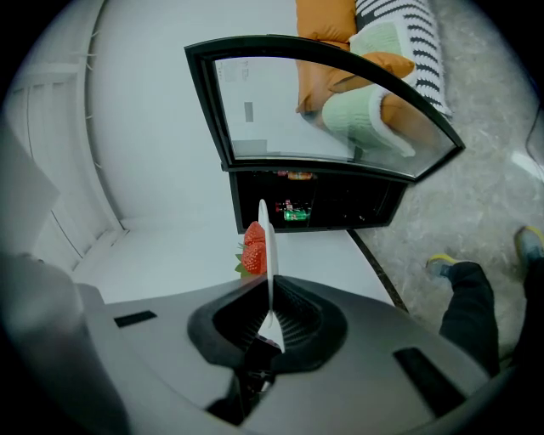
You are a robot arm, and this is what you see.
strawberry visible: Y
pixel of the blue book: not visible
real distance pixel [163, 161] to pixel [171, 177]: 143mm
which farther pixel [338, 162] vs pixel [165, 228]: pixel [165, 228]
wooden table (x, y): not in view
